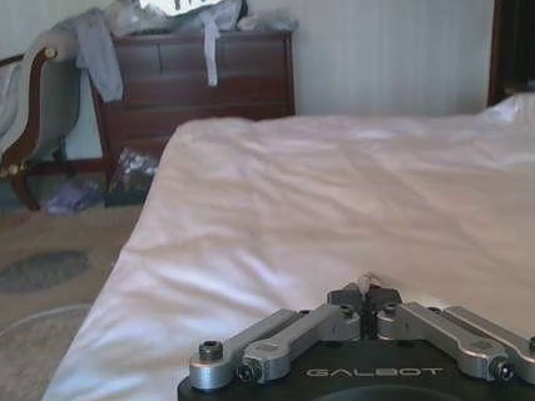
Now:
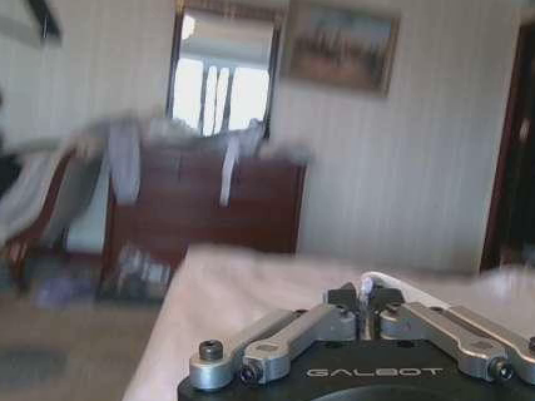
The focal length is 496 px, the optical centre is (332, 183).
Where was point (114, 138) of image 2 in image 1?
[83, 34]
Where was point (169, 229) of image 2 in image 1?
[164, 122]
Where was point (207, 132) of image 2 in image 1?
[181, 12]
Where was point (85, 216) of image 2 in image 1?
[77, 122]
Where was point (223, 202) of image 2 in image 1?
[212, 84]
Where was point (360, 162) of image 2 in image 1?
[348, 23]
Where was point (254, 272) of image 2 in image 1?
[247, 130]
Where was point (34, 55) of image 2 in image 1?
out of view
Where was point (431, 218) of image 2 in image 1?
[431, 72]
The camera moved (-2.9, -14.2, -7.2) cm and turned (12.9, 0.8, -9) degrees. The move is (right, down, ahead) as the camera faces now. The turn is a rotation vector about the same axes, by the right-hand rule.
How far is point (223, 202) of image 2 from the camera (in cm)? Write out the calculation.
Match in image 1: (212, 84)
Lens distortion: small
Corrected for the turn = (212, 84) rotated by (-12.9, -0.8, 9) degrees = (215, 179)
Disparity in y = 179 - 202 = -23 px
Pixels from centre = 179 - 183 = -4 px
Depth = (focal length · move down - pixels from centre · move ahead) / disparity = (496 · (-14.2) - (-4) · (-7.2)) / (-23) = (-7043.2 - 28.8) / (-23) = -7072 / (-23) = 307.5 cm
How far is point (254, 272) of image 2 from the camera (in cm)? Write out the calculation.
Match in image 1: (247, 130)
Lens distortion: small
Corrected for the turn = (247, 130) rotated by (-12.9, -0.8, 9) degrees = (241, 228)
Disparity in y = 228 - 272 = -44 px
Pixels from centre = 228 - 183 = 45 px
Depth = (focal length · move down - pixels from centre · move ahead) / disparity = (496 · (-14.2) - 45 · (-7.2)) / (-44) = (-7043.2 - (-324)) / (-44) = -6719.2 / (-44) = 152.7 cm
